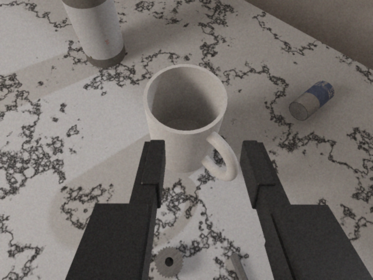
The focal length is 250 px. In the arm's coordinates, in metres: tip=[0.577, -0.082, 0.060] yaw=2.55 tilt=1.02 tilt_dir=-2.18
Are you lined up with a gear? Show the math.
Gear: at (163, 267)
Spot straight below the gripper: (191, 199)
Error right in the image ≈ -0.025 m
Error up in the image ≈ -0.061 m
Image right, in the arm's axes = (cos(yaw), sin(yaw)) = (cos(2.55), sin(2.55)) = (-0.830, 0.558)
Image up, in the arm's axes = (-sin(yaw), cos(yaw)) = (-0.558, -0.830)
Move = error right * image right + error up * image up = -0.025 * (-0.830, 0.558) + (-0.061) * (-0.558, -0.830) = (0.055, 0.037) m
Target = tip + move = (0.577, -0.082) + (0.055, 0.037) = (0.632, -0.045) m
Length of the move = sqrt(0.055^2 + 0.037^2) = 0.066 m
Lined up (within 0.02 m)? 0.066 >= 0.02, so no
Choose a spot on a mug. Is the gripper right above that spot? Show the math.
Mug: at (189, 110)
Spot straight below the gripper: (191, 199)
Error right in the image ≈ -0.002 m
Error up in the image ≈ 0.093 m
Image right, in the arm's axes = (cos(yaw), sin(yaw)) = (cos(2.55), sin(2.55)) = (-0.830, 0.558)
Image up, in the arm's axes = (-sin(yaw), cos(yaw)) = (-0.558, -0.830)
Move = error right * image right + error up * image up = -0.002 * (-0.830, 0.558) + 0.093 * (-0.558, -0.830) = (-0.050, -0.078) m
Target = tip + move = (0.577, -0.082) + (-0.050, -0.078) = (0.527, -0.160) m
Length of the move = sqrt((-0.050)^2 + (-0.078)^2) = 0.093 m
Lined up (within 0.02 m)? 0.093 >= 0.02, so no
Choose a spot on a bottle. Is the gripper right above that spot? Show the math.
Bottle: at (97, 30)
Spot straight below the gripper: (191, 199)
Error right in the image ≈ -0.105 m
Error up in the image ≈ 0.170 m
Image right, in the arm's axes = (cos(yaw), sin(yaw)) = (cos(2.55), sin(2.55)) = (-0.830, 0.558)
Image up, in the arm's axes = (-sin(yaw), cos(yaw)) = (-0.558, -0.830)
Move = error right * image right + error up * image up = -0.105 * (-0.830, 0.558) + 0.170 * (-0.558, -0.830) = (-0.008, -0.200) m
Target = tip + move = (0.577, -0.082) + (-0.008, -0.200) = (0.569, -0.282) m
Length of the move = sqrt((-0.008)^2 + (-0.200)^2) = 0.200 m
Lined up (within 0.02 m)? 0.200 >= 0.02, so no
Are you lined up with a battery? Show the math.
Battery: at (311, 100)
Spot straight below the gripper: (191, 199)
Error right in the image ≈ 0.136 m
Error up in the image ≈ 0.108 m
Image right, in the arm's axes = (cos(yaw), sin(yaw)) = (cos(2.55), sin(2.55)) = (-0.830, 0.558)
Image up, in the arm's axes = (-sin(yaw), cos(yaw)) = (-0.558, -0.830)
Move = error right * image right + error up * image up = 0.136 * (-0.830, 0.558) + 0.108 * (-0.558, -0.830) = (-0.173, -0.014) m
Target = tip + move = (0.577, -0.082) + (-0.173, -0.014) = (0.404, -0.096) m
Length of the move = sqrt((-0.173)^2 + (-0.014)^2) = 0.174 m
Lined up (within 0.02 m)? 0.174 >= 0.02, so no
